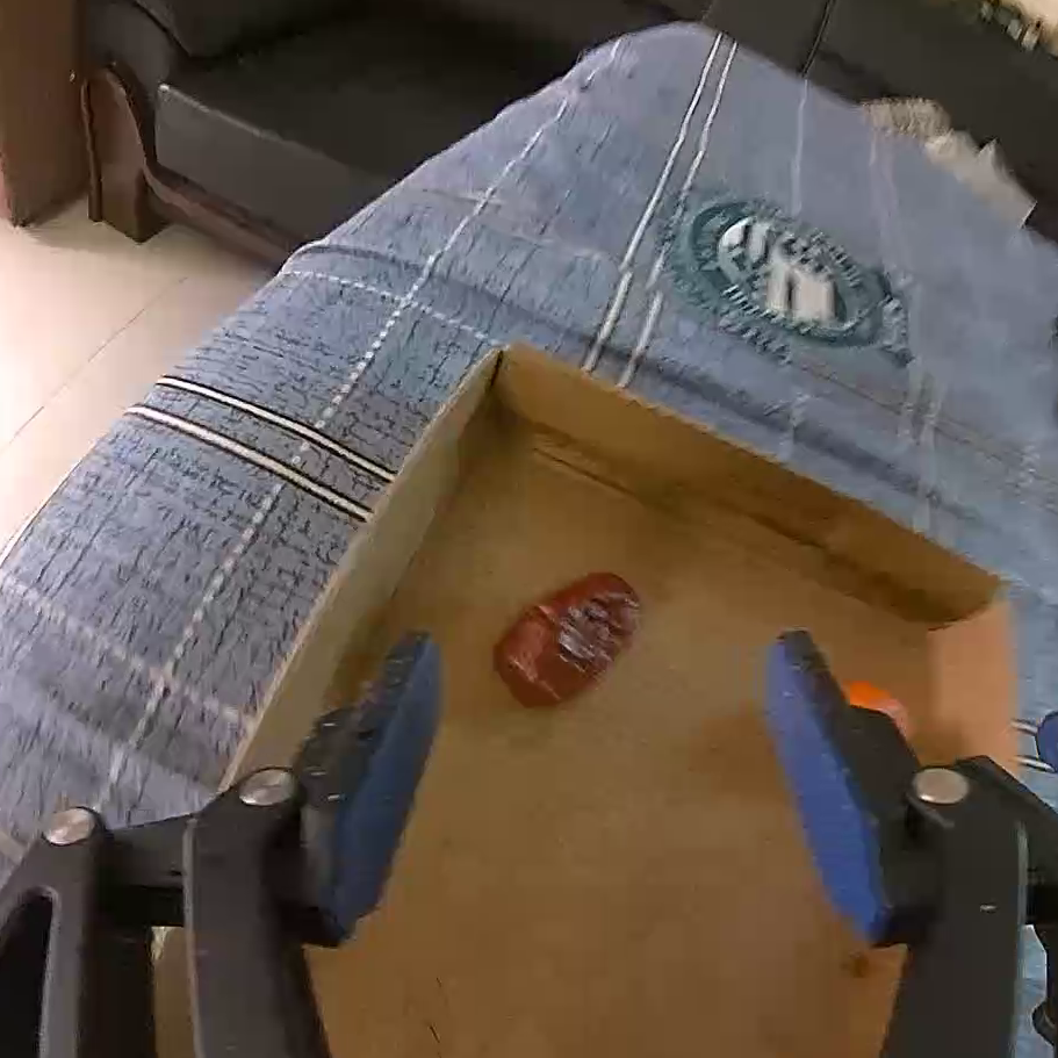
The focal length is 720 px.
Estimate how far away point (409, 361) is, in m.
0.236
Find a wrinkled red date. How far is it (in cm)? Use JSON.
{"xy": [580, 628], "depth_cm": 18.7}
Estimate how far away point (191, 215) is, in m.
1.027
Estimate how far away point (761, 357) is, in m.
0.316
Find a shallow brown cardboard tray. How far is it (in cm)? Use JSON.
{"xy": [605, 969], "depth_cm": 15.0}
